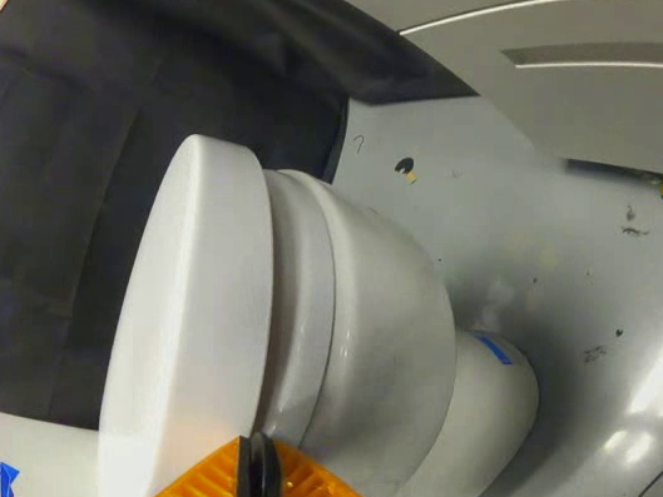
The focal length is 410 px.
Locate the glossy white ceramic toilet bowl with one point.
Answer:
[374,343]

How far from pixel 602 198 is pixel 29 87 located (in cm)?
113.9

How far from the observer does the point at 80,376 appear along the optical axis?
0.847 metres

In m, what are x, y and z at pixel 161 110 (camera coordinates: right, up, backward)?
(-0.387, 0.381, -0.858)

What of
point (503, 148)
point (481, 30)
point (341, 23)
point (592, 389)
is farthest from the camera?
point (341, 23)

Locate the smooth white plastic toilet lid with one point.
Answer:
(184, 331)

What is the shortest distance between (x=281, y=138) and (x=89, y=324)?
713mm

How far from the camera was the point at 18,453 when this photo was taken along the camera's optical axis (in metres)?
0.297

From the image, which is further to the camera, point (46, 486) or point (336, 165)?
point (336, 165)

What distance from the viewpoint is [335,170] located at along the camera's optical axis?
3.418ft

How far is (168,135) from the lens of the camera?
87.3 centimetres

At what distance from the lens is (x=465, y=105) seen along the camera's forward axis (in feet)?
2.192

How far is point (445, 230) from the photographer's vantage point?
0.645 meters

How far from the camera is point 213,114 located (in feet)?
2.998

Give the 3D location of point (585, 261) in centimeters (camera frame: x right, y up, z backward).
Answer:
(31.0, -1.2, -42.9)

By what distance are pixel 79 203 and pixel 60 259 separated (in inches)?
6.28

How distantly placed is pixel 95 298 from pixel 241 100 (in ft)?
2.162

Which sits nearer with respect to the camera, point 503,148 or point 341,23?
point 503,148

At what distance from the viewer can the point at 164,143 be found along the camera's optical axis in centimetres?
87.2

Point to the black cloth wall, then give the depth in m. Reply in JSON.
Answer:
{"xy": [41, 179], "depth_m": 0.759}
